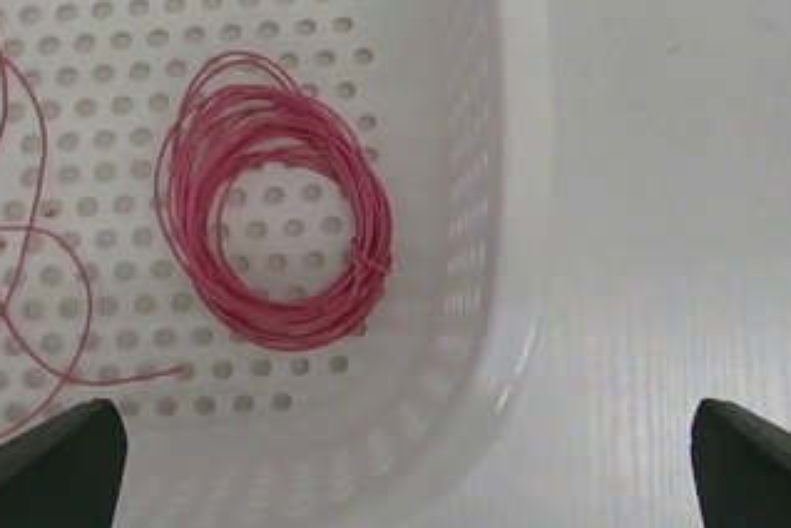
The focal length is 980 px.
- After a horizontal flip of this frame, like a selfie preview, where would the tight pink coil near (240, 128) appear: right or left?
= right
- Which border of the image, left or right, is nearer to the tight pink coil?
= left
